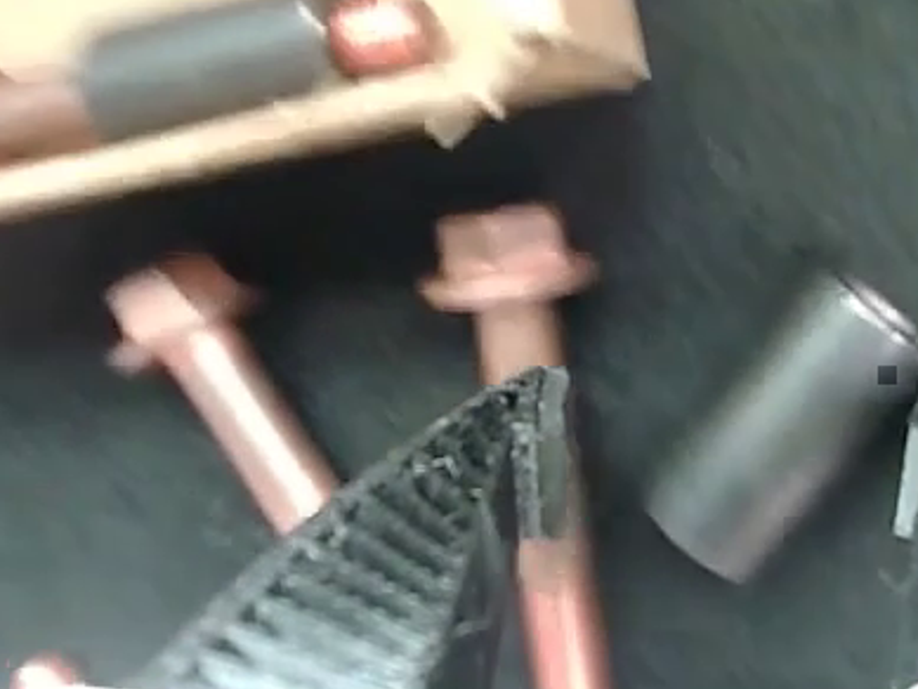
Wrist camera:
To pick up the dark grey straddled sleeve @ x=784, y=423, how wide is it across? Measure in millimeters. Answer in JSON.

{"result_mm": 16}

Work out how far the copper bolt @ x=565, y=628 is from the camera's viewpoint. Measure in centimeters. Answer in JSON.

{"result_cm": 13.1}

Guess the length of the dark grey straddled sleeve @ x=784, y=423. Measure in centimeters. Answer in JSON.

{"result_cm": 3.8}

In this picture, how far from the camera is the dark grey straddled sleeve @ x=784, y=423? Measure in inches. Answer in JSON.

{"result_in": 4.9}

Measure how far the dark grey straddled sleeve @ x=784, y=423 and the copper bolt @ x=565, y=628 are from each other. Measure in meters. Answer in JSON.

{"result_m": 0.037}

